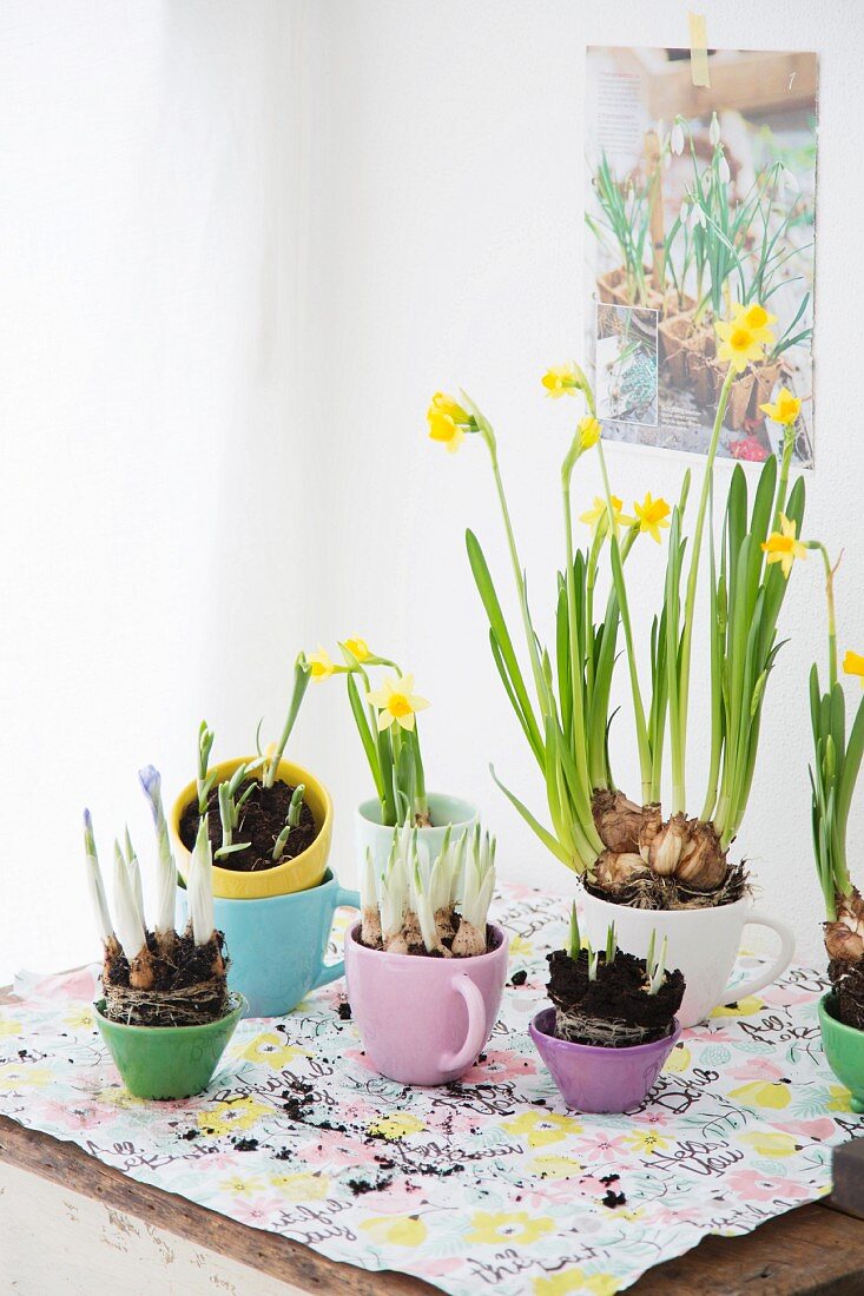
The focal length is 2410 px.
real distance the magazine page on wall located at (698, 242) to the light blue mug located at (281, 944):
0.59m
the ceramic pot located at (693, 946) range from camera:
1.48m
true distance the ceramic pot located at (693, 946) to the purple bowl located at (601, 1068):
0.14m
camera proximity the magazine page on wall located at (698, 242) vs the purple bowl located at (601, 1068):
the purple bowl
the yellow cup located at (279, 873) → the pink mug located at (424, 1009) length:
0.15m
